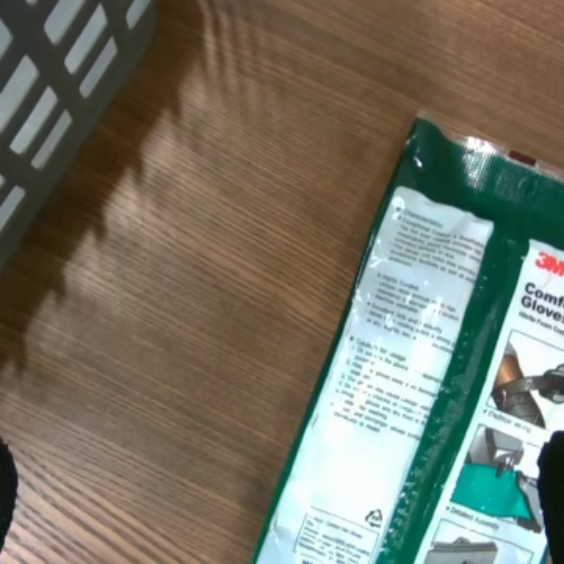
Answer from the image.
Left or right: where is the green glove pack at 486,307 relative to the jaws? -> right
How far does the hand have to reach forward to get level with the green glove pack at 486,307? -> 0.142 m
